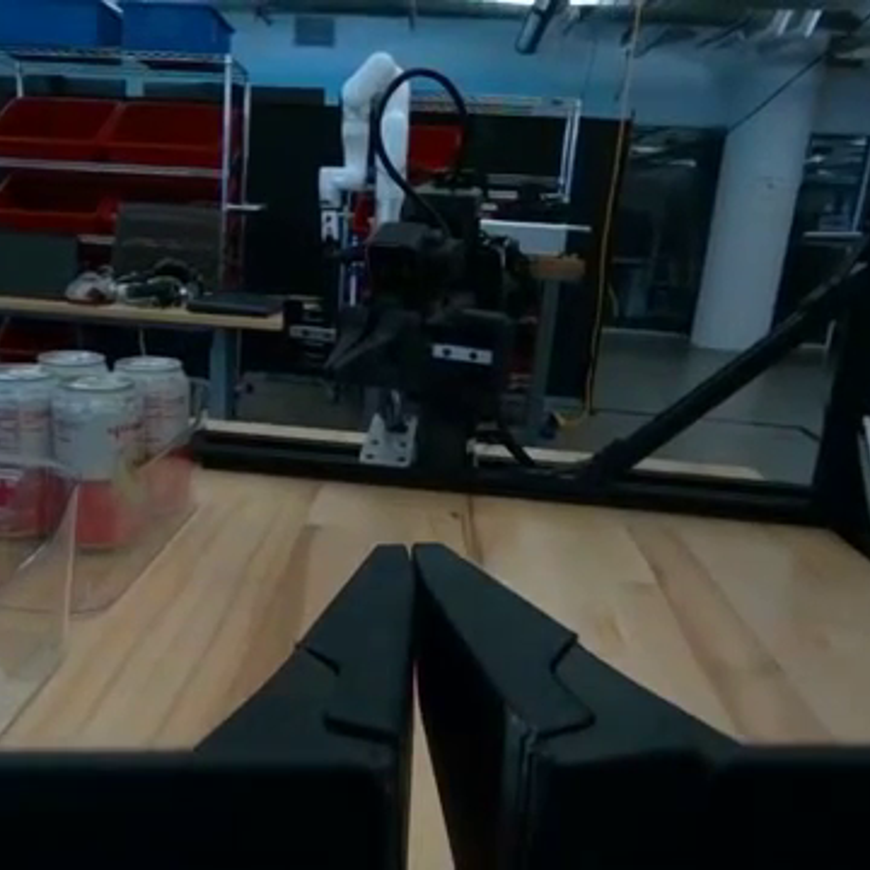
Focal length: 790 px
Determine whether the silver-white can seen at 95,399 is wider than 3 centimeters.
a. No
b. Yes
b.
What's the 3D distance the red-and-white can seen at 15,387 to the silver-white can seen at 95,399?
a. 2.0 centimeters
b. 4.2 centimeters
c. 2.9 centimeters
d. 6.0 centimeters
d.
Find the depth of the red-and-white can seen at 15,387.
a. 93.0 centimeters
b. 56.0 centimeters
c. 154.5 centimeters
d. 33.7 centimeters
b.
Can you tell how far the silver-white can seen at 95,399 is from the camera?
a. 328.7 centimeters
b. 181.6 centimeters
c. 55.5 centimeters
d. 100.4 centimeters
c.
